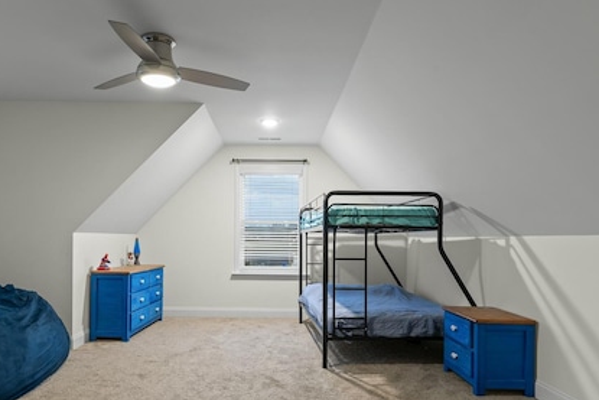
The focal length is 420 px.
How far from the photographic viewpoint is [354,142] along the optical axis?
456 cm

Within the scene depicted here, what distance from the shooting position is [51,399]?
2.53m

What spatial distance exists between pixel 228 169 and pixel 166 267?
5.12 feet

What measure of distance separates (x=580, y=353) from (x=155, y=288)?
4.12 meters

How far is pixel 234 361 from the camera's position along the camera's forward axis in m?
3.46

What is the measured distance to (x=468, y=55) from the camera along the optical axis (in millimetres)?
2273

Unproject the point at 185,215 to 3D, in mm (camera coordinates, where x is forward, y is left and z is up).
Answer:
(5549, 1547, -225)

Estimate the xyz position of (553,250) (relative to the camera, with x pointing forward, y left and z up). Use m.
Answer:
(2.78, -1.61, -0.33)

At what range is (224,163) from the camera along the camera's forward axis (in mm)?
5664

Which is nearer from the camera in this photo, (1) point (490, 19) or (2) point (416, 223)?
(1) point (490, 19)

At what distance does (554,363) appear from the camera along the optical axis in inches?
106

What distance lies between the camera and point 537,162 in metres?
2.36

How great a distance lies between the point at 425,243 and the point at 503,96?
287 cm

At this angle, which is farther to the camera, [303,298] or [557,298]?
[303,298]

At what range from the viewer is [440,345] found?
163 inches

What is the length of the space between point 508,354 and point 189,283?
3.87 meters

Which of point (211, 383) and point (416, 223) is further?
point (416, 223)

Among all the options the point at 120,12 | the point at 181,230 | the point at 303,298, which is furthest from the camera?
the point at 181,230

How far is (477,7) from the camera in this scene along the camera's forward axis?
2.01 meters

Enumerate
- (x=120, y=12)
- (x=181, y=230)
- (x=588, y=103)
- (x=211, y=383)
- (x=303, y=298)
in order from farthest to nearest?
(x=181, y=230)
(x=303, y=298)
(x=211, y=383)
(x=120, y=12)
(x=588, y=103)

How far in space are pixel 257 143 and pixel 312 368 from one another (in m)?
3.22

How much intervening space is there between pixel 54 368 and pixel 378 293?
3.20 metres

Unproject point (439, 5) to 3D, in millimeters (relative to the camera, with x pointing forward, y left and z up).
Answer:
(2166, -662, 925)
